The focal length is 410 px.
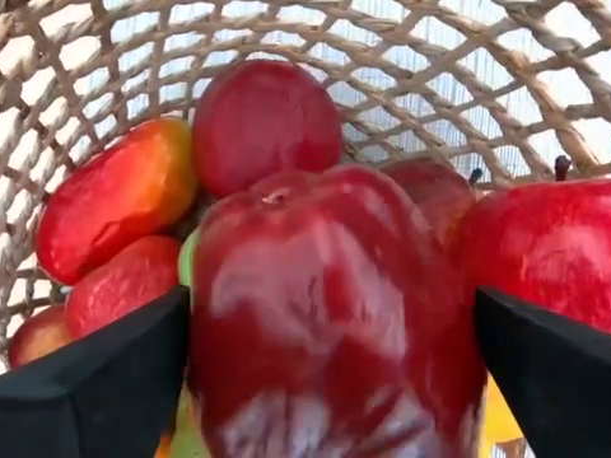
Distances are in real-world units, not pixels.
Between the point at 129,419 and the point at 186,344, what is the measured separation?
2.6cm

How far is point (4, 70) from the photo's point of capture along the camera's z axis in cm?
16.7

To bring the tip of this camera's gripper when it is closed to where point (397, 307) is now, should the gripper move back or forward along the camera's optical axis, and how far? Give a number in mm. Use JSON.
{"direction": "back", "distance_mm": 26}

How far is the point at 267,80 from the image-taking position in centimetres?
19.9

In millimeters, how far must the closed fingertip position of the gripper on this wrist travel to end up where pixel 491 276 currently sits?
55

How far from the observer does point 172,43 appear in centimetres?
21.9

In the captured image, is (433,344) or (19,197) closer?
(433,344)

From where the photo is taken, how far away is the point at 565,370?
75 mm

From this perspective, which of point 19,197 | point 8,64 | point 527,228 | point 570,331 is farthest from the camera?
point 19,197

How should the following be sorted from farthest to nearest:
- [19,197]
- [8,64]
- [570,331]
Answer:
1. [19,197]
2. [8,64]
3. [570,331]

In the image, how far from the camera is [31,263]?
251 millimetres

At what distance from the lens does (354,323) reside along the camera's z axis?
8.0 cm

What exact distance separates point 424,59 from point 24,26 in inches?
6.58

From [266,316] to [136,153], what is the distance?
0.173 meters

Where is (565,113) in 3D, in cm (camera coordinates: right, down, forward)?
(10.6, -4.7, 16.9)

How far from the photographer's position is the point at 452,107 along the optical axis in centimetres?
21.0

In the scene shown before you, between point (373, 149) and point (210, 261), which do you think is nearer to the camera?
point (210, 261)

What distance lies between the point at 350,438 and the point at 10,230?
0.225 meters

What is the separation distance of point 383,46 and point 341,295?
6.31 inches

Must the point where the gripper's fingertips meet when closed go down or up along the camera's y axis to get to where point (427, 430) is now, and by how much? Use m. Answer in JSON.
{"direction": "down", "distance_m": 0.021}

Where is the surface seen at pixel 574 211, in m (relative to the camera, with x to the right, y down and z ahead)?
(0.082, -0.005, 0.126)

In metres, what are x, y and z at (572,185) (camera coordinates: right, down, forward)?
(0.087, -0.014, 0.134)

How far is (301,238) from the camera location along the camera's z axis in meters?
0.084

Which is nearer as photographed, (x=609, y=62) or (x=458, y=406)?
(x=458, y=406)

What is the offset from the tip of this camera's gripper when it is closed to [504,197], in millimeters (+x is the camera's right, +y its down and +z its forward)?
(60, -30, 34)

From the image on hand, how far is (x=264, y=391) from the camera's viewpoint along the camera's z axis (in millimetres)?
82

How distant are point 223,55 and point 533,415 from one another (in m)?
0.219
